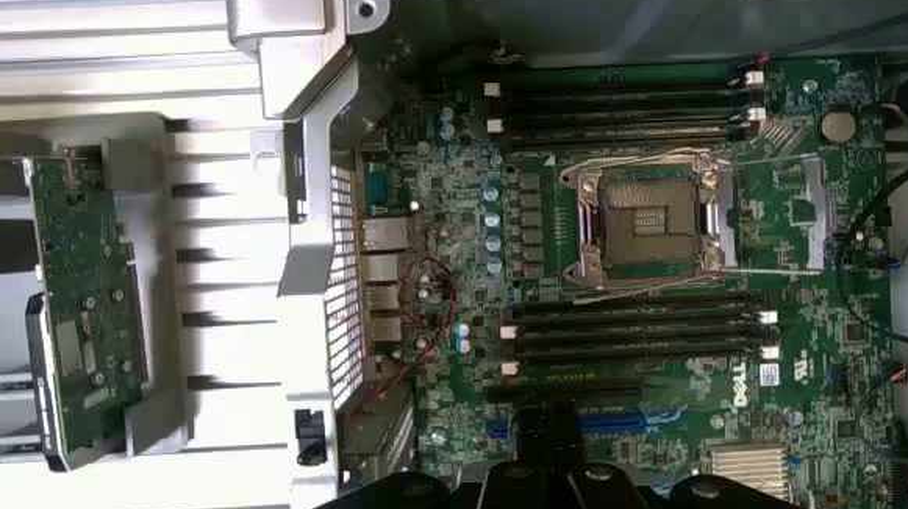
Q1. Would taping a card over the right half of the image leave the processor socket mostly uncovered?
A1. No

Q2. If the photo were cut vertically halfway between the taller green card @ (86, 288) and the processor socket, would the taller green card @ (86, 288) be on the left or right piece?
A2. Left

Q3. If the robot grabbed at the view's centre and missed the taller green card @ (86, 288), on which side of the taller green card @ (86, 288) did that attempt land, left or right?
A3. Right

